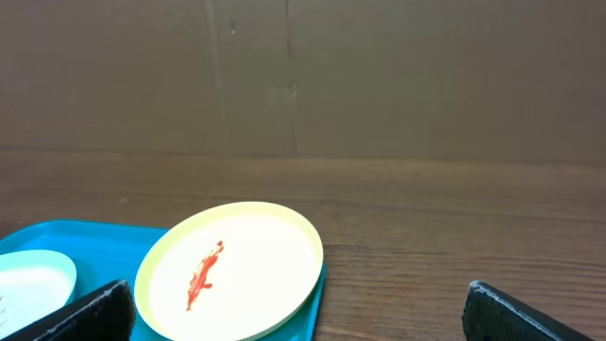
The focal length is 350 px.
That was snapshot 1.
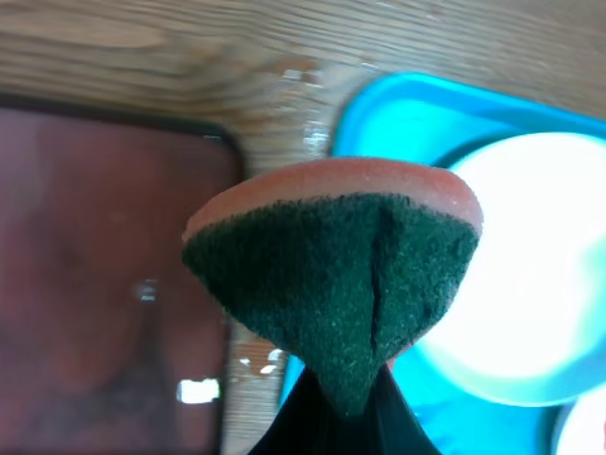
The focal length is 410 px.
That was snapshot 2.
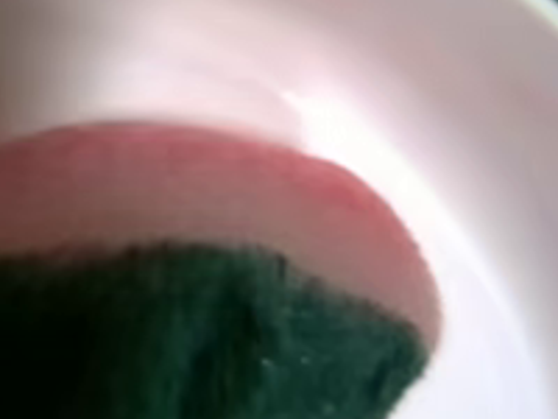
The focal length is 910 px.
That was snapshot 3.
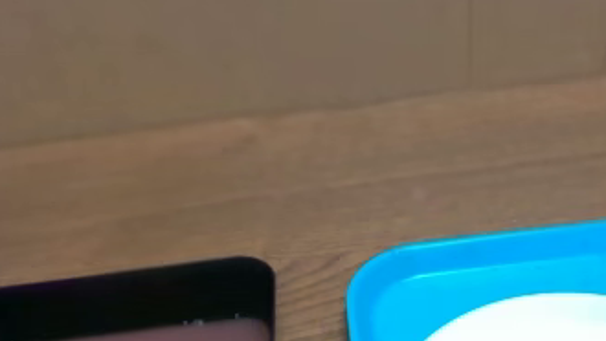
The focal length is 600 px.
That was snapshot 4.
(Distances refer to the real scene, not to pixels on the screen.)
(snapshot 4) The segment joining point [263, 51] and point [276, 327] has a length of 0.333 metres.
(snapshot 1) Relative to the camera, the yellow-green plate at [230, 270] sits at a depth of 0.368 metres.
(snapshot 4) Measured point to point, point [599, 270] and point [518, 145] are 0.169 metres apart.
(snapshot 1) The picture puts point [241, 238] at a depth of 0.411 metres.
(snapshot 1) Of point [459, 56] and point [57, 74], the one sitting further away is point [57, 74].
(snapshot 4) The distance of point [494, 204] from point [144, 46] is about 0.364 metres.
